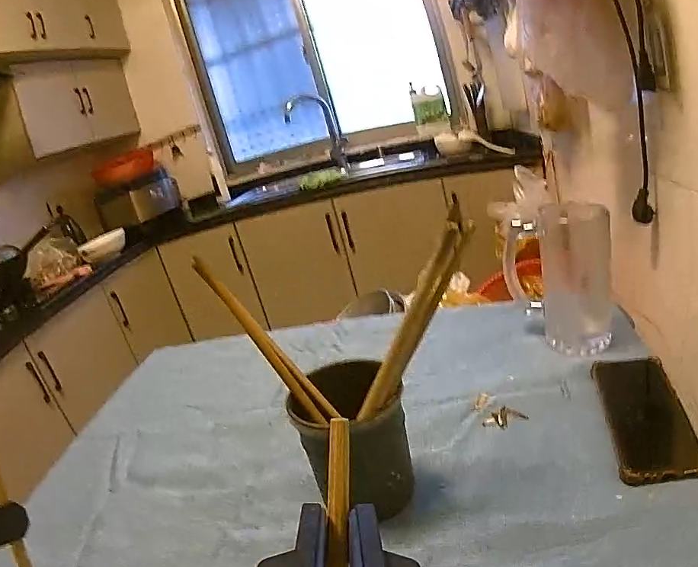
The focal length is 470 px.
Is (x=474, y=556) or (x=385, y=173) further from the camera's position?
(x=385, y=173)

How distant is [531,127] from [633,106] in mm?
936

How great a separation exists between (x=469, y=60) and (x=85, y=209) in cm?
180.5

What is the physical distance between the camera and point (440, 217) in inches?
59.18

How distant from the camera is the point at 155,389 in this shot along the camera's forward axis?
599 mm

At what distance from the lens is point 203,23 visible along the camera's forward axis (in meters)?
2.012

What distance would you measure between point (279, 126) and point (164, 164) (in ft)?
1.909

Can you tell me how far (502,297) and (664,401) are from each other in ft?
2.193

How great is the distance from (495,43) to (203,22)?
138.3 cm

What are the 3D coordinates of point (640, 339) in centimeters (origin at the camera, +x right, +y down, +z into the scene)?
(33.3, 4.5, 46.1)

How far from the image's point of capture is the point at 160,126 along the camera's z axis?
2094 millimetres

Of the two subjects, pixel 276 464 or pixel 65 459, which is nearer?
pixel 276 464

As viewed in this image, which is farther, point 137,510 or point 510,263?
point 510,263

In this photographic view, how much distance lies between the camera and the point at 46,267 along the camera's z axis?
56.91 inches

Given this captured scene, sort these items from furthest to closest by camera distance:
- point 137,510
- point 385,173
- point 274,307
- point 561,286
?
1. point 274,307
2. point 385,173
3. point 561,286
4. point 137,510

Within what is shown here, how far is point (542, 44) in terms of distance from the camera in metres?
0.602

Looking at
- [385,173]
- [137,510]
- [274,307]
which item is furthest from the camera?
[274,307]

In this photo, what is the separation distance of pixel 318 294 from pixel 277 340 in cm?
104.4

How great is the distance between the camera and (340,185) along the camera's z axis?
1527mm

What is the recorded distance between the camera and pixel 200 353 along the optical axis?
2.204ft

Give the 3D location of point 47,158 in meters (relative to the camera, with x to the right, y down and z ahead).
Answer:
(-1.180, -0.577, 1.570)

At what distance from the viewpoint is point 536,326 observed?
53.2 centimetres

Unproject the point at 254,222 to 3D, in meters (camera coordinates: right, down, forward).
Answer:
(-0.327, -0.223, 1.621)
